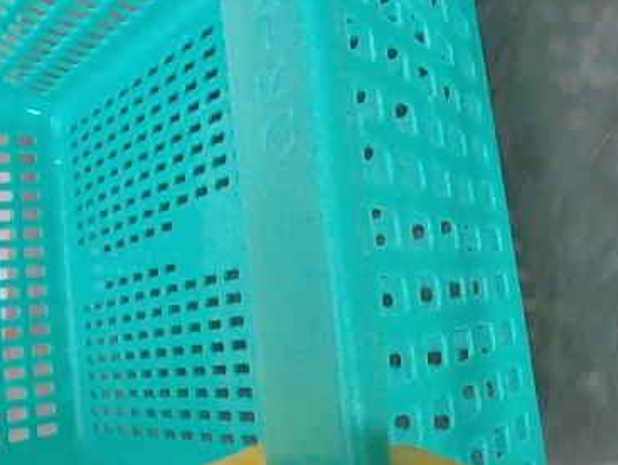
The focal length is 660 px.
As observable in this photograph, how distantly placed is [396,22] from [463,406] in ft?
0.243

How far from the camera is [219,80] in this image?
26.6 cm

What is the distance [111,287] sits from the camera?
336mm

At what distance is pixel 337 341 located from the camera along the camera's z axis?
0.074 m

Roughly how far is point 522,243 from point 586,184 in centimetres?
2.4

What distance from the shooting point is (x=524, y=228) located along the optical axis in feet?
0.577

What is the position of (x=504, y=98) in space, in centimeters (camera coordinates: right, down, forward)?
(5.4, -3.7, 17.7)

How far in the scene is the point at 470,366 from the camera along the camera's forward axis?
0.428 feet

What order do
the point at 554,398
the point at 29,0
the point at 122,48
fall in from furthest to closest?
the point at 122,48 > the point at 29,0 > the point at 554,398

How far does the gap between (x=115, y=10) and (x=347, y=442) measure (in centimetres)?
26.7

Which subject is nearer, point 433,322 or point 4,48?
point 433,322

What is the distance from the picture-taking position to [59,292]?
1.223ft

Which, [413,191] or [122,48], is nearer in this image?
[413,191]

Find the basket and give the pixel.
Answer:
[366, 171]

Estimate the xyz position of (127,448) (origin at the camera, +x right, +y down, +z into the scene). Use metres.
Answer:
(-0.086, 0.103, 0.318)

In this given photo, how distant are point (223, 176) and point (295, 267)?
0.190 meters

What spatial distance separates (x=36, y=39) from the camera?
1.062ft

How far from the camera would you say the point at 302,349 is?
0.077 m
